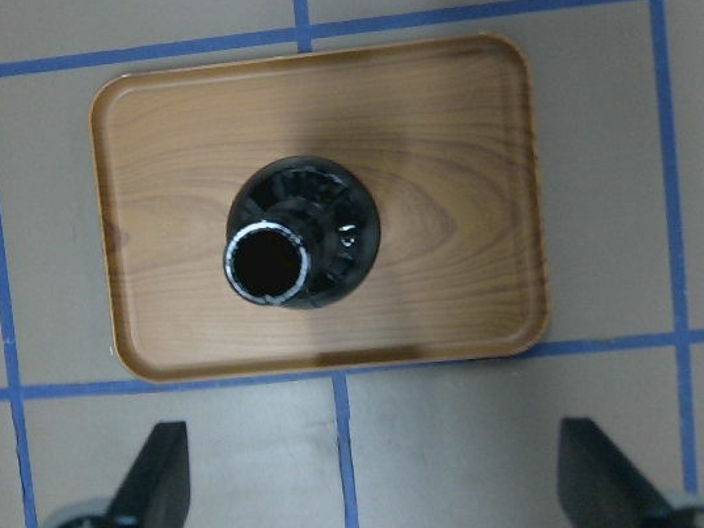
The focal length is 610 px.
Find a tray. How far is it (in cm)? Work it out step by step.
Location: (430, 121)
Opposite edges: (104, 234), (536, 191)
Size in pixels = √((536 − 104)² + (234 − 191)²) = 434 px
True size ≈ 31.1 cm
Distance from the camera = focal length × true size ÷ size in pixels = 610 × 31.1 ÷ 434 = 43.7 cm
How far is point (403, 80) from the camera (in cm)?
42.6
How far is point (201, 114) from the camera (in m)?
0.44
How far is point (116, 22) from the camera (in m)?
0.44
